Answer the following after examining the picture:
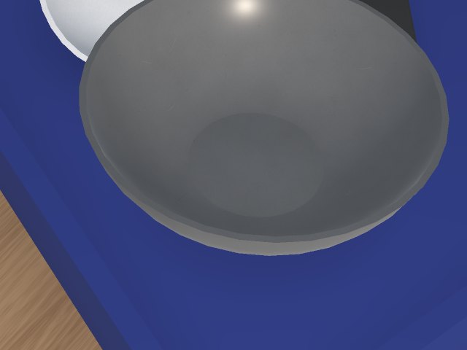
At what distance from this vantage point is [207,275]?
0.430 m

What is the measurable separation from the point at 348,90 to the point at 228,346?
0.463 ft

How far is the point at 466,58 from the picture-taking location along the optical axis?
494 millimetres

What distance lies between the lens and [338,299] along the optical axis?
42.5 cm

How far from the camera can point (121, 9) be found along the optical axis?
488 millimetres

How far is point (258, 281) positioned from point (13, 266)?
0.395 ft

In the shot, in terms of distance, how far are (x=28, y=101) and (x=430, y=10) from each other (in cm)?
23.3

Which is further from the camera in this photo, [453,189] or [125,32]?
[453,189]

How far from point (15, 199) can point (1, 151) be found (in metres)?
0.070

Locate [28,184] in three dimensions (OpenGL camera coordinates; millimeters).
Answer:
(-74, -4, -320)

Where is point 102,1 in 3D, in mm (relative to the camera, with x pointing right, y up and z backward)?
(-73, 96, -489)

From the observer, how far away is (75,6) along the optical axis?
1.585ft

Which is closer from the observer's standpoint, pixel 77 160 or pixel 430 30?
pixel 77 160

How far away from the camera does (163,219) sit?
0.354 m

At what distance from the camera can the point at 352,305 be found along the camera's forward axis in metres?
0.424

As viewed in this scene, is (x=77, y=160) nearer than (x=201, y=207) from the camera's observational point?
No

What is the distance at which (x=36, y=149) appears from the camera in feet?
1.511
